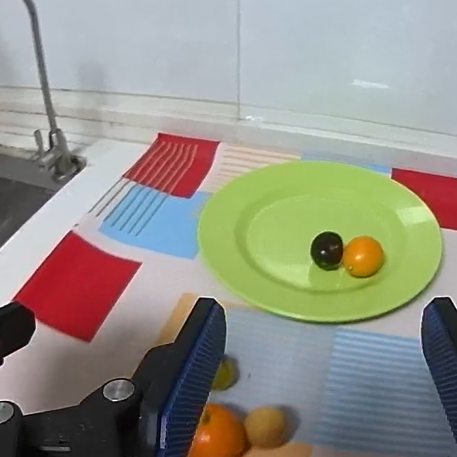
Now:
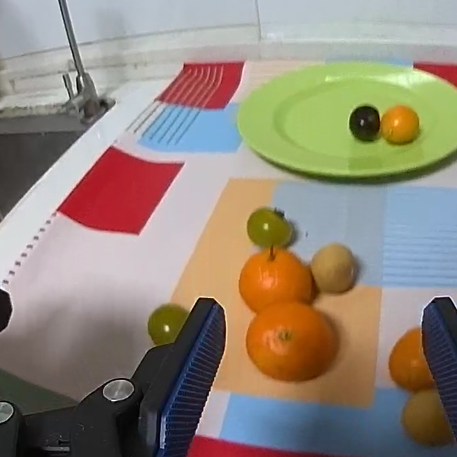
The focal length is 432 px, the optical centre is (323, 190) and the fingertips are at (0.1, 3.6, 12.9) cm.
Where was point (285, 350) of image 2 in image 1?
out of view
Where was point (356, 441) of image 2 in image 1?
out of view
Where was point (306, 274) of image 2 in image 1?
[240, 430]
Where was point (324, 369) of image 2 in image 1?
out of view
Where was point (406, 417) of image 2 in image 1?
out of view
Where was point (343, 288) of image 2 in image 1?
[275, 445]
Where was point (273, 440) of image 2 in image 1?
out of view
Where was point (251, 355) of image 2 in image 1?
out of view
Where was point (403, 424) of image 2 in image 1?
out of view
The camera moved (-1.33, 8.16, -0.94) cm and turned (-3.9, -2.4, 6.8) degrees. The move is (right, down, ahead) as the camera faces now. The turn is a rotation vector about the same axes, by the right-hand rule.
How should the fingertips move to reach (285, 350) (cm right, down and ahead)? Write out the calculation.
Same point in image 1: out of view, so can't triangulate
Depth ≈ 18.6 cm
Right of the camera ≈ -1.7 cm
Down from the camera ≈ 7.3 cm
Offset = (right, down, depth) - fingertips = (-1.7, 7.3, 18.6) - (0.1, 3.6, 12.9) = (-1.8, 3.7, 5.7) cm
Between the fingers? no
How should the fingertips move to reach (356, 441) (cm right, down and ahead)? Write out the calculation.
Same point in image 1: out of view, so can't triangulate
Depth ≈ 17.5 cm
Right of the camera ≈ 1.5 cm
Down from the camera ≈ 11.6 cm
Offset = (right, down, depth) - fingertips = (1.5, 11.6, 17.5) - (0.1, 3.6, 12.9) = (1.4, 8.0, 4.6) cm
Between the fingers? no
